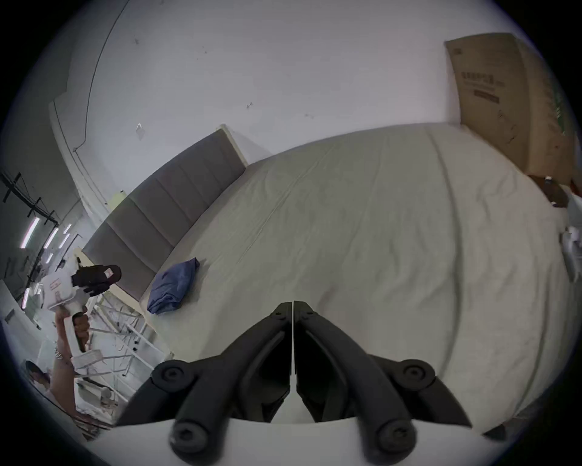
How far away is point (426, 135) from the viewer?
1.727 ft

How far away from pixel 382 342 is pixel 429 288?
0.369 ft

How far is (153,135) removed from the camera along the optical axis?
4.108 feet

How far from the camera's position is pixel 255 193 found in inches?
28.90

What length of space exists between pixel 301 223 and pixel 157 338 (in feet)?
1.804

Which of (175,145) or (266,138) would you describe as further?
(175,145)

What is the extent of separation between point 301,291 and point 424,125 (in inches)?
40.05

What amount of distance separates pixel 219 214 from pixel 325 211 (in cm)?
52.5

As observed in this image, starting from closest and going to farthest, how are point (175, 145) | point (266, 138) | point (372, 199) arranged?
point (372, 199) → point (266, 138) → point (175, 145)

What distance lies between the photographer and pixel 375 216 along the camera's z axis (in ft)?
1.171

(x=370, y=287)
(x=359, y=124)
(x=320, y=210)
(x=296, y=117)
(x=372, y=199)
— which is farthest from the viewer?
(x=296, y=117)

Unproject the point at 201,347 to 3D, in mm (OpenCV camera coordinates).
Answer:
(-194, 248, 287)

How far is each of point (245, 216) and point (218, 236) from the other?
0.406ft

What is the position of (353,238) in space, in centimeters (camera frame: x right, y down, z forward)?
(13.1, 1.0, 34.3)

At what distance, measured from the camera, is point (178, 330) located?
34.2cm

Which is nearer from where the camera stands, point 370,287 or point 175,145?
point 370,287

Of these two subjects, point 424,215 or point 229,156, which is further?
point 229,156

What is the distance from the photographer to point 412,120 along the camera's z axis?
2.211 feet

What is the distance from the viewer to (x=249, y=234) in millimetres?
518

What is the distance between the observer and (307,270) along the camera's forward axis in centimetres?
33.6

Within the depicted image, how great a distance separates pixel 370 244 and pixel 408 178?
0.256m

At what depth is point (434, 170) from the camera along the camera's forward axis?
0.368 m

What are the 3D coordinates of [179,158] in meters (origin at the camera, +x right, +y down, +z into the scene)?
(-0.616, -0.415, 0.770)
